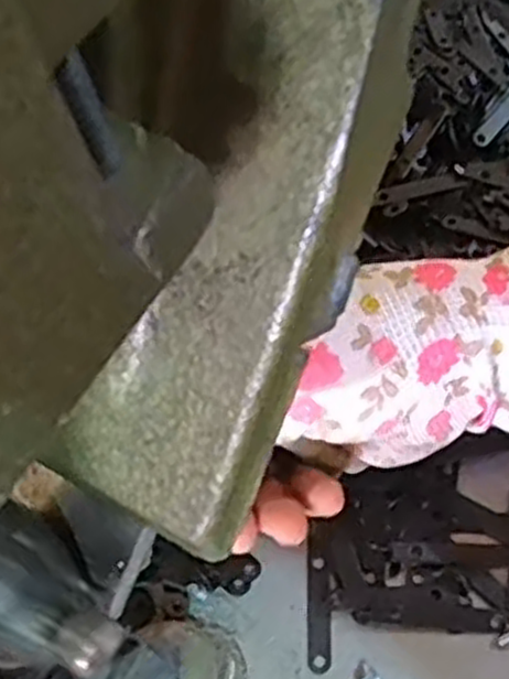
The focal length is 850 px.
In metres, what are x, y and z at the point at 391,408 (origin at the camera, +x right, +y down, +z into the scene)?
(0.041, 0.021, 0.247)

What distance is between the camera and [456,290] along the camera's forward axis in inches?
10.00

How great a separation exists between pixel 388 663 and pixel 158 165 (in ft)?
0.812

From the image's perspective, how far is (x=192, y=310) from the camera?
0.144 meters

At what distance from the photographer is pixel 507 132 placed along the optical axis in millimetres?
397

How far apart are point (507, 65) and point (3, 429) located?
0.386 metres

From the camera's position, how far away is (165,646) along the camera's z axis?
0.303 m

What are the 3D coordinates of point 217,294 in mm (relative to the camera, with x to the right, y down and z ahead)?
(-5, -7, 140)

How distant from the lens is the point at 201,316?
0.143 meters

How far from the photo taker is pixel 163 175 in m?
0.102

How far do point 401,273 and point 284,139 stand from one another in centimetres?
14.4

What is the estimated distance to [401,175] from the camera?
1.273ft

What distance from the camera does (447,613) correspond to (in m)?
0.304

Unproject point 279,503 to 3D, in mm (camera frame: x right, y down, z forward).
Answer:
(9, 54, 276)

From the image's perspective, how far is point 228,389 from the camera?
14.5cm

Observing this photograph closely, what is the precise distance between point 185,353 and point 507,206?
0.266 metres

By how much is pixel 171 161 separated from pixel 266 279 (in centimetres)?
3.5
